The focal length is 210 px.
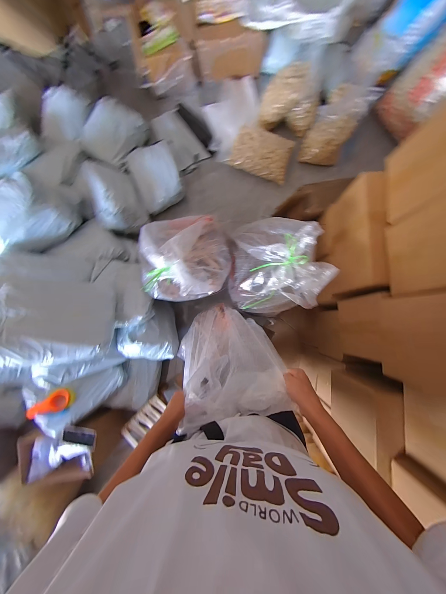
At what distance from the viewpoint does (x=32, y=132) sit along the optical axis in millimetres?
1151

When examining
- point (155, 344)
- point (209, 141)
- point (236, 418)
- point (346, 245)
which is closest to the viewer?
point (236, 418)

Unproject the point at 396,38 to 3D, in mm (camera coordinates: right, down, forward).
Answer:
(885, -1321, 1053)

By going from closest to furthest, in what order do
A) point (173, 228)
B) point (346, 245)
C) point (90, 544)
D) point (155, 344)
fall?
1. point (90, 544)
2. point (346, 245)
3. point (173, 228)
4. point (155, 344)

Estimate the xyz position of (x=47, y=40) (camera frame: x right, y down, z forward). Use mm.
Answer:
(-889, -1299, 1041)

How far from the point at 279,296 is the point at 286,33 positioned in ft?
5.362

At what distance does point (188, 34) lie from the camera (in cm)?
124.9

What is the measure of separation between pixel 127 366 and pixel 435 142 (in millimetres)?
1407

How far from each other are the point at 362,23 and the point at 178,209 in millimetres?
1675

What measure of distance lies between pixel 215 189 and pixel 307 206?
2.277 ft

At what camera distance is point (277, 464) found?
24.6 cm

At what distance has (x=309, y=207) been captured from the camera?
36.67 inches

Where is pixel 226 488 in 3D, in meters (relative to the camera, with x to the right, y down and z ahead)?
(0.004, 0.191, 0.205)

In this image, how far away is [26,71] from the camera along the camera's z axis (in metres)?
1.192

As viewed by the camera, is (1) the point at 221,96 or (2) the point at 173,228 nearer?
(2) the point at 173,228

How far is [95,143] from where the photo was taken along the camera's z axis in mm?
1246

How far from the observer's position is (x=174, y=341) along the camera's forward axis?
42.94 inches

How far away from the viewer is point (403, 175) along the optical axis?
21.88 inches

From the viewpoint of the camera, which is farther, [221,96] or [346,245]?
[221,96]

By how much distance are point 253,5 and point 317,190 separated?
41.03 inches

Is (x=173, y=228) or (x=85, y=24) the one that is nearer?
(x=173, y=228)

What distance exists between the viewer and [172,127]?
1.343 m

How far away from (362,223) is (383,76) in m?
1.302
